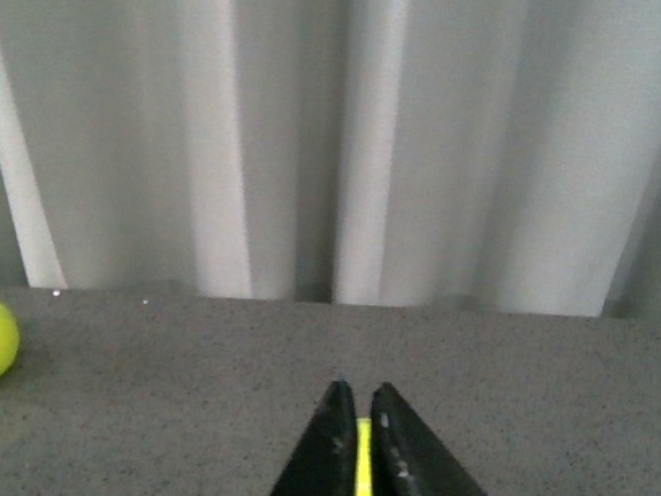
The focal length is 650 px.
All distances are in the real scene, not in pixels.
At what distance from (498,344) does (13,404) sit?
39.0 cm

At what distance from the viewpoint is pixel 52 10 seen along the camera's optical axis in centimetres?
45.2

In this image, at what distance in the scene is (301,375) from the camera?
0.508m

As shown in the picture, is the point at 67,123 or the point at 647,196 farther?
the point at 647,196

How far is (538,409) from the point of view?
0.487 meters

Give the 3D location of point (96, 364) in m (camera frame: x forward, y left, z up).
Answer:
(0.508, 0.189, -0.094)

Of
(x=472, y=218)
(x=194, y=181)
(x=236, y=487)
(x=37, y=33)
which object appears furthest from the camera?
(x=472, y=218)

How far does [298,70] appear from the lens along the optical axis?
0.490 m

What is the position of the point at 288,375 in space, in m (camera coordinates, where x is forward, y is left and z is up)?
(0.507, 0.034, -0.101)

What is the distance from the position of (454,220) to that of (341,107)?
0.472 feet

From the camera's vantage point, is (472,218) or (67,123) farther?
(472,218)

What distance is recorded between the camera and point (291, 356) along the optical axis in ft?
1.732

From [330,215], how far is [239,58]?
0.583ft

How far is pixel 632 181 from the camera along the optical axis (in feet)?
1.666

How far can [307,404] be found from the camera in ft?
1.572

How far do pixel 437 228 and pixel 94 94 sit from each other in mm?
304

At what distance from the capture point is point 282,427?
1.502 ft

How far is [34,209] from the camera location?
526 mm

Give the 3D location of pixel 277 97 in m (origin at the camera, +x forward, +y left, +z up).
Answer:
(0.488, 0.041, 0.114)

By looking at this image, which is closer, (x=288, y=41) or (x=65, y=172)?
(x=288, y=41)

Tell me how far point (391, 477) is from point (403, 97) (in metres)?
0.412

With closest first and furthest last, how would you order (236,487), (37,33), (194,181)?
(236,487)
(37,33)
(194,181)

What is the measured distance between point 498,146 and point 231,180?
0.219 m
